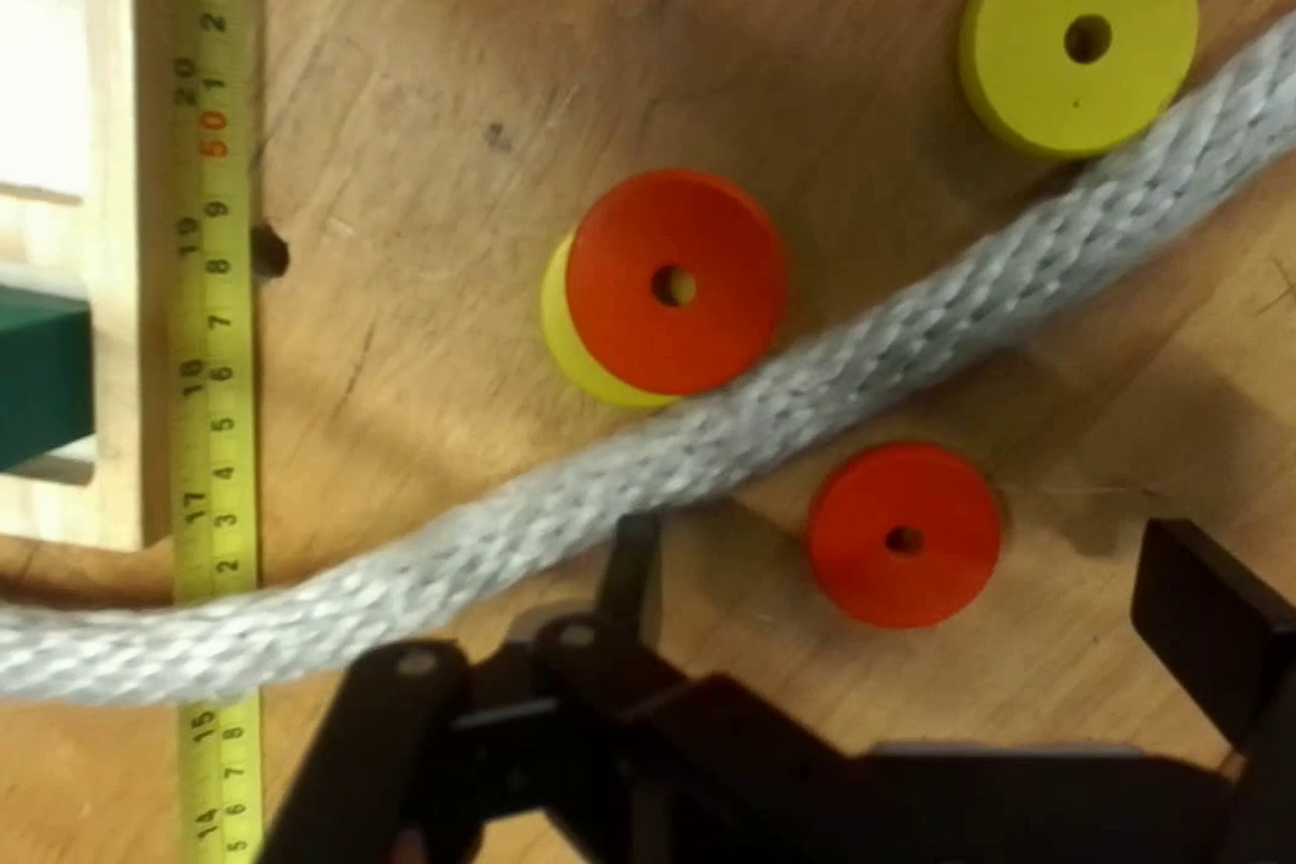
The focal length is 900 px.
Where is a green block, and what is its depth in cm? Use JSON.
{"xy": [17, 331], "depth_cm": 14.3}
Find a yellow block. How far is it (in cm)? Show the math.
Position in the image: (1075, 50)
Endpoints: (961, 72), (1188, 72)
Apparent size = 1188 - 961 = 227 px
Physical size ≈ 3.6 cm
Distance = focal length · physical size / apparent size = 900 · 3.6 / 227 = 14.3 cm
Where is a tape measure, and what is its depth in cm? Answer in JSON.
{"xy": [219, 780], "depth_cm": 19.5}
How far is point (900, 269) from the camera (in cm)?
16.4
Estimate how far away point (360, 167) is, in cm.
16.0
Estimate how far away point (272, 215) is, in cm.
16.3
